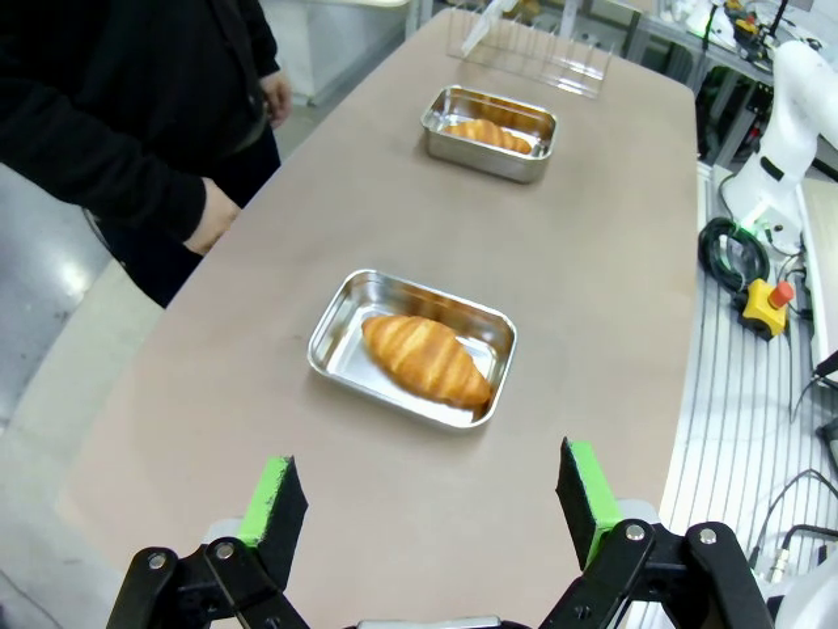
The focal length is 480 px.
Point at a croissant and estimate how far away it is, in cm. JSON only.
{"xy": [420, 353], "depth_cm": 45.9}
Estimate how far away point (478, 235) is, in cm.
59.1
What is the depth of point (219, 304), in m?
0.522
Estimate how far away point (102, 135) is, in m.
0.405
